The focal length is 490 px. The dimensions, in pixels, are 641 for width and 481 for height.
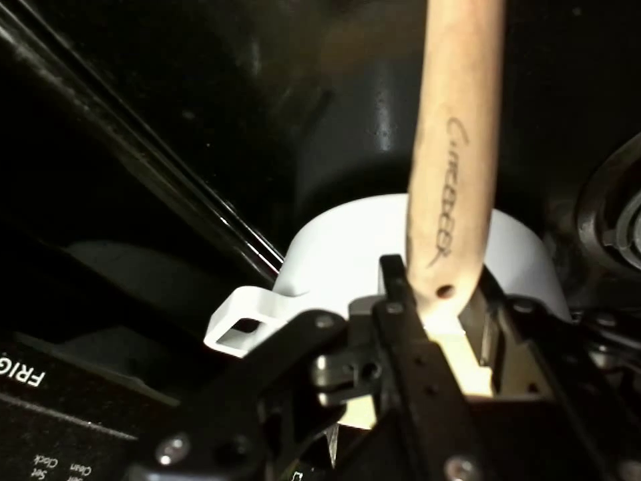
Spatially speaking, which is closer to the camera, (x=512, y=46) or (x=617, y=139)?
(x=512, y=46)

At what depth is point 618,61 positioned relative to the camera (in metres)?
0.25

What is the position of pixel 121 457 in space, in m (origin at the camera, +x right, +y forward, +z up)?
(-0.032, 0.081, -0.035)

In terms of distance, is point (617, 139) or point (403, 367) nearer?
point (403, 367)

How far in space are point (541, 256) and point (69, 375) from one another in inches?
11.94

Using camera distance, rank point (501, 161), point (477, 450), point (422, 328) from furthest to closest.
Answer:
point (501, 161) → point (422, 328) → point (477, 450)

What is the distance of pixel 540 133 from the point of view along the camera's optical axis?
0.29 m

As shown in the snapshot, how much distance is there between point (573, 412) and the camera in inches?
3.20

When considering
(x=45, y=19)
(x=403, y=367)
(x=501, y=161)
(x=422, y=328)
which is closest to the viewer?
(x=403, y=367)

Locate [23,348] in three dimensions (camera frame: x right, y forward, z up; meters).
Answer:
(-0.147, 0.251, -0.054)

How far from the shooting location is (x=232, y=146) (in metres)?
0.34

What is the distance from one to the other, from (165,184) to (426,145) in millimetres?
256

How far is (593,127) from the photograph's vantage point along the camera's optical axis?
11.21 inches

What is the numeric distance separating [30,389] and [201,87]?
0.19 m

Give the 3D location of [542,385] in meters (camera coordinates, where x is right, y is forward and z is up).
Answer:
(0.043, 0.094, -0.028)

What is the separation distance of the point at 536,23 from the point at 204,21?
0.557 ft

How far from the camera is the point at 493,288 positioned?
14.0cm

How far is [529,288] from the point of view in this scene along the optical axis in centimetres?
29.7

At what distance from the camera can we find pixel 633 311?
446 mm

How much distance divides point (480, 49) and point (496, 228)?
205 millimetres

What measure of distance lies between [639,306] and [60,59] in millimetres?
503

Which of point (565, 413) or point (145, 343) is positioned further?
point (145, 343)

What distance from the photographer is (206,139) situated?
1.109 feet
